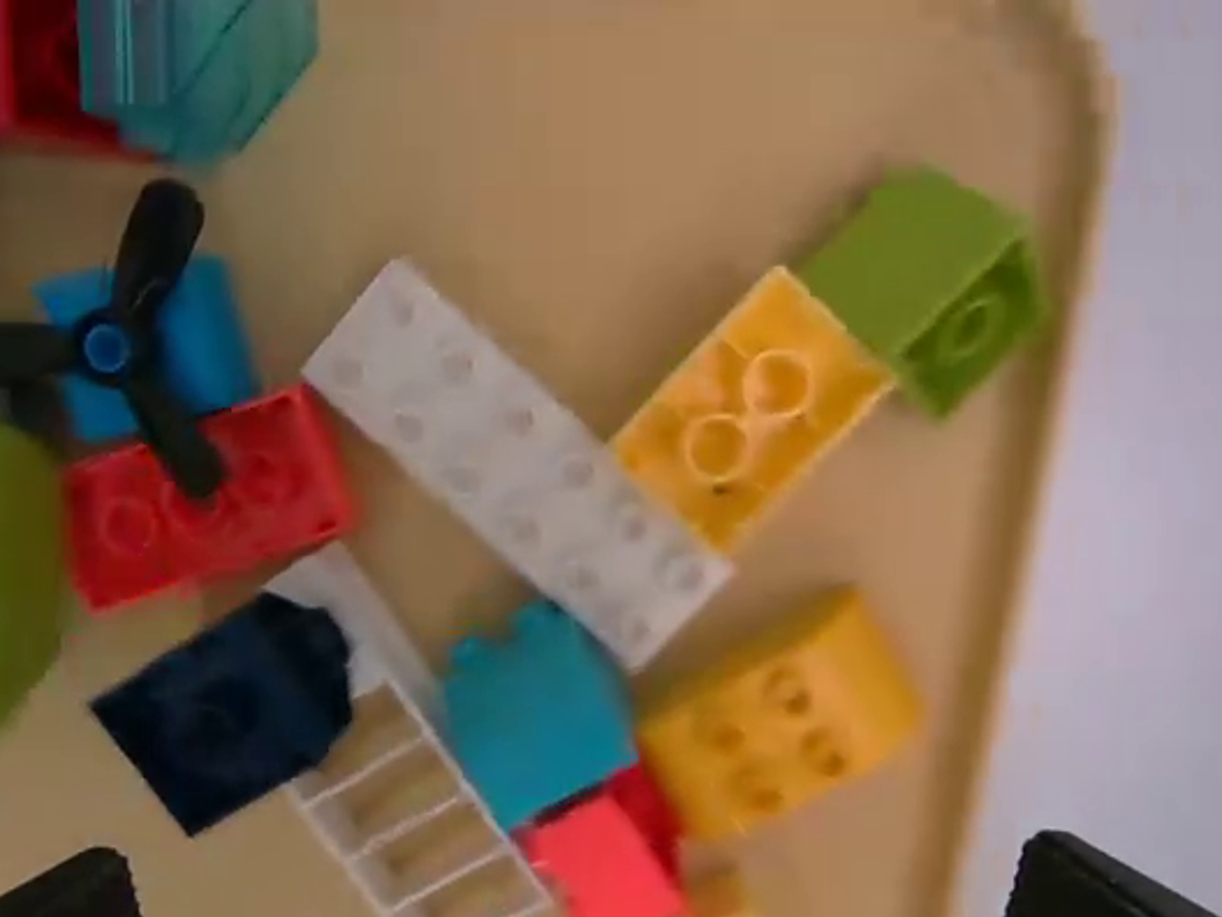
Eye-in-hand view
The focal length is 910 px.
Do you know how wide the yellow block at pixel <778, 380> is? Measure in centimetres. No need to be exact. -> The yellow block at pixel <778, 380>: about 3 cm.
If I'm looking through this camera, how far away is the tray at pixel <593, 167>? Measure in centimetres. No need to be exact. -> 19 cm, roughly.
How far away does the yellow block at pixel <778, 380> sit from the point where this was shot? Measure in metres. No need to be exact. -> It's roughly 0.18 m from the lens.
